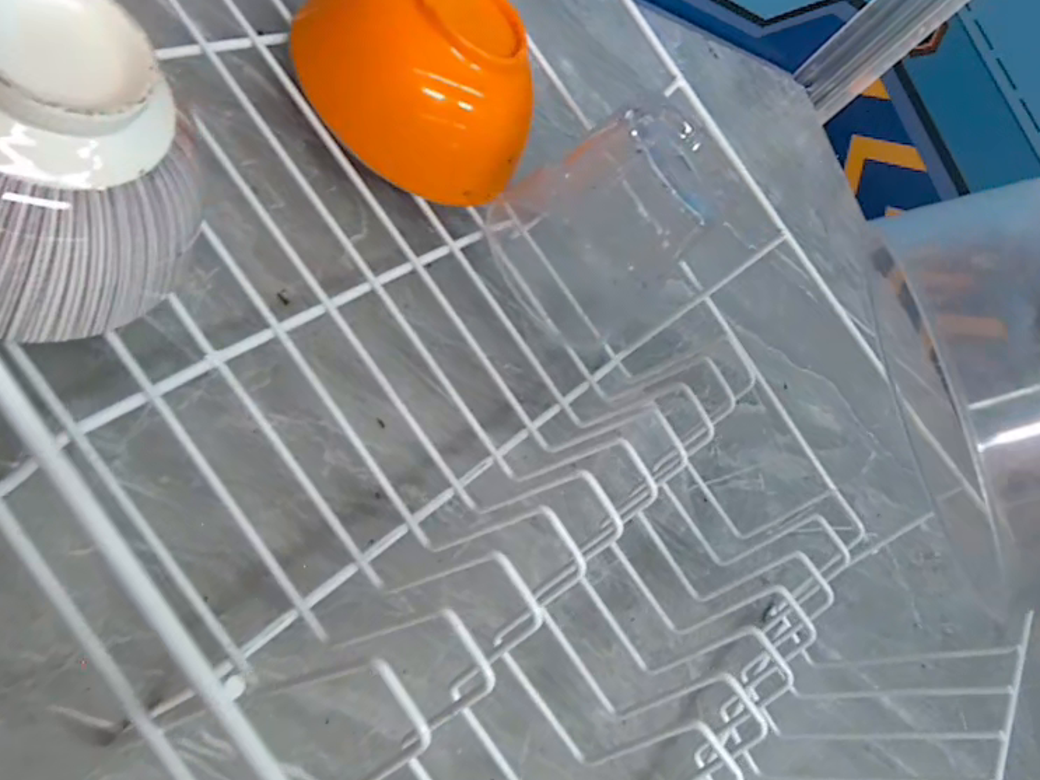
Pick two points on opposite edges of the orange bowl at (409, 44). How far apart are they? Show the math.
True size ≈ 9.9 cm
Edge pixels: (347, 149), (508, 1)
Apparent size = √((508 − 347)² + (149 − 1)²) = 219 px
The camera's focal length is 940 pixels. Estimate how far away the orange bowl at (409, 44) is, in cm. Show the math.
Depth = focal length × true size / apparent size = 940 × 9.9 / 219 = 42.5 cm
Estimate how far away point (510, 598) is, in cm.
38.0
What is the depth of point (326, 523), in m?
0.338
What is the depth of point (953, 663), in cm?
59.5
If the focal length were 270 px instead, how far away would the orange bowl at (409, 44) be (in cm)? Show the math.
Depth = focal length × true size / apparent size = 270 × 9.9 / 219 = 12.2 cm
